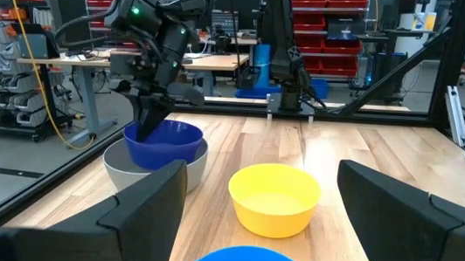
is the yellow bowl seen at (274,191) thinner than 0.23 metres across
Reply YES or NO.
YES.

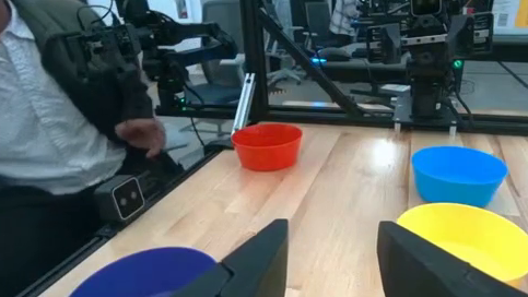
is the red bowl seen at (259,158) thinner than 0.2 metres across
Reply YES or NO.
YES.

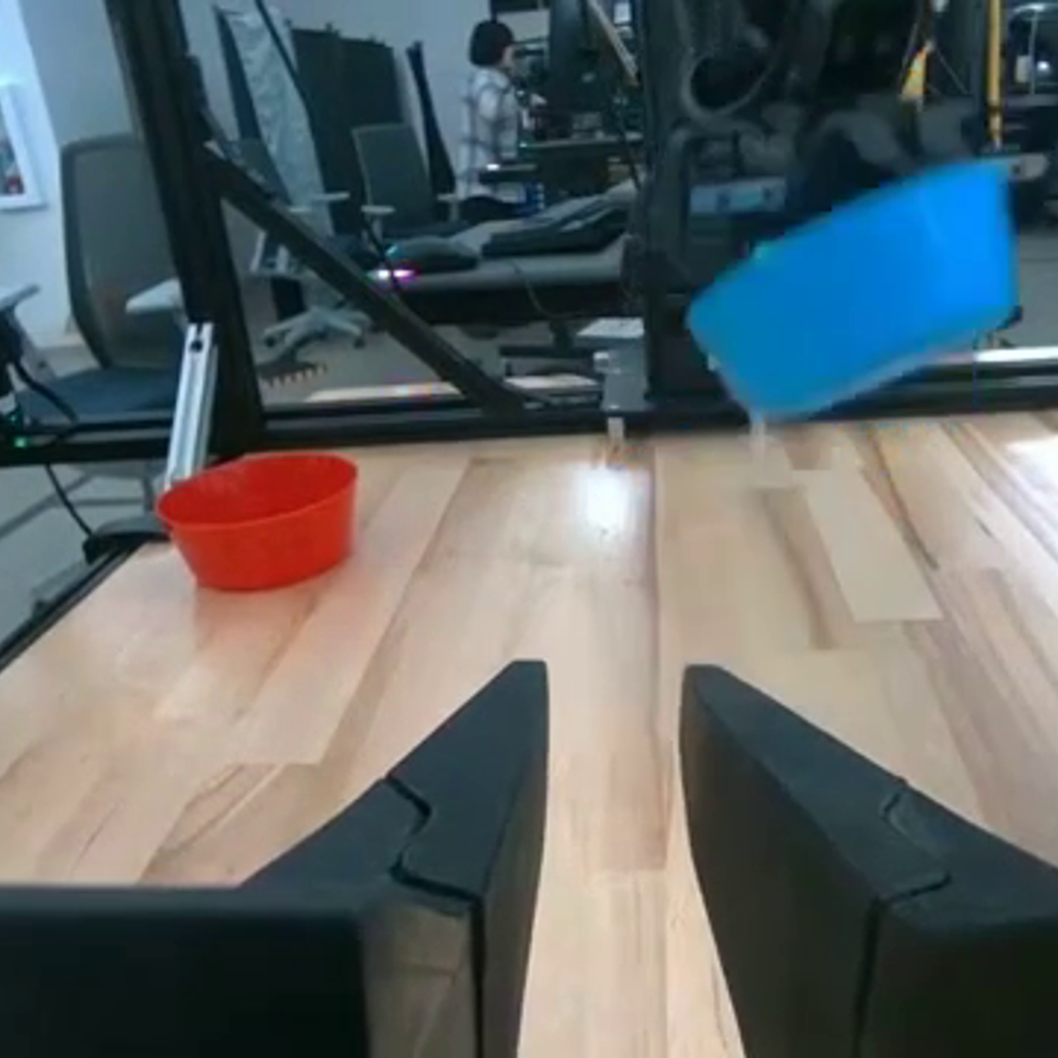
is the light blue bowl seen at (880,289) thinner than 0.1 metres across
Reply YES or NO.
YES.

